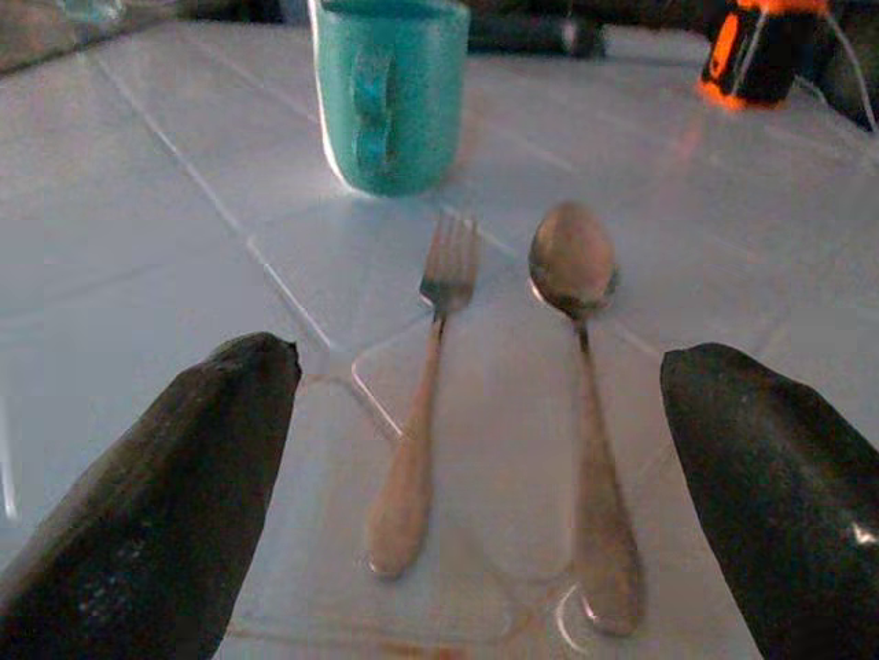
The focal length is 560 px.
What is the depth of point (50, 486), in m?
0.158
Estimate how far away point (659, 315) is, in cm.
23.6
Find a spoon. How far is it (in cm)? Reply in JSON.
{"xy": [591, 399], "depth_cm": 19.4}
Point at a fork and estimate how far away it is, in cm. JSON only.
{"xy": [423, 399], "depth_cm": 19.1}
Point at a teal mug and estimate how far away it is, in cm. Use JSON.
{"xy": [387, 90], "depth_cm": 26.1}
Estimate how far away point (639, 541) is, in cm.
15.2
